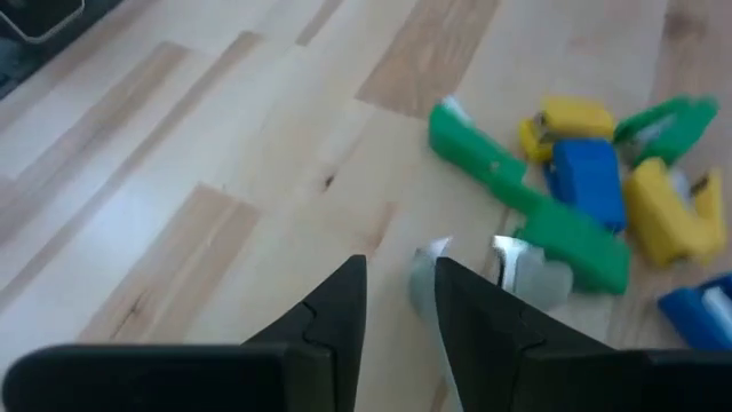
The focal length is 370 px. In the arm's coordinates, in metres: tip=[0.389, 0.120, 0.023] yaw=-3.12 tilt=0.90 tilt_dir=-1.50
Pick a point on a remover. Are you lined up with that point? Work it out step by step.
Remover: at (520, 269)
Where the gripper would land if it went straight down: (400, 304)
Gap right in the picture ≈ 0.038 m
Gap up in the picture ≈ 0.003 m
Picture right, in the arm's axes = (cos(yaw), sin(yaw)) = (cos(-3.12), sin(-3.12)) = (-1.000, -0.022)
Picture up, in the arm's axes = (-sin(yaw), cos(yaw)) = (0.022, -1.000)
Move = gap right · picture right + gap up · picture up = 0.038 · (-1.000, -0.022) + 0.003 · (0.022, -1.000) = (-0.038, -0.004) m
Goal = tip + move = (0.389, 0.120) + (-0.038, -0.004) = (0.351, 0.116) m
Distance to move = √((-0.038)² + (-0.004)²) = 0.038 m
Lined up (within 0.02 m)? 0.038 ≥ 0.02, so no
